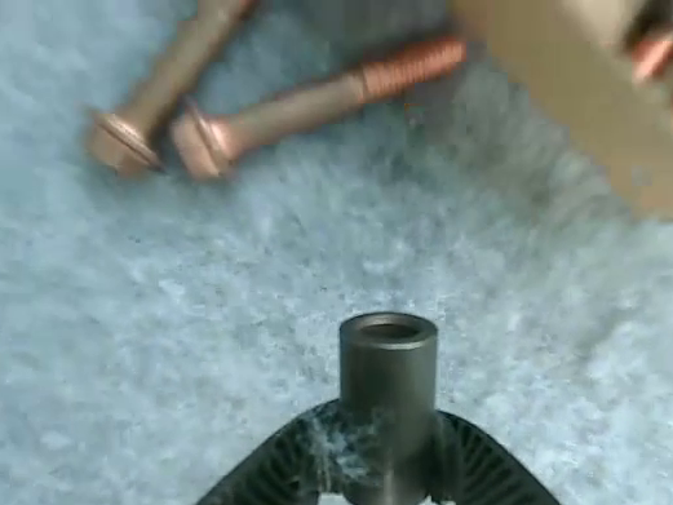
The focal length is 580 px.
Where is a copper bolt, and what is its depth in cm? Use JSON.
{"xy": [211, 142], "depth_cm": 14.1}
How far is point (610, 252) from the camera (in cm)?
16.8
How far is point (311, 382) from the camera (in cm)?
16.4
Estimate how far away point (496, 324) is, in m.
0.167
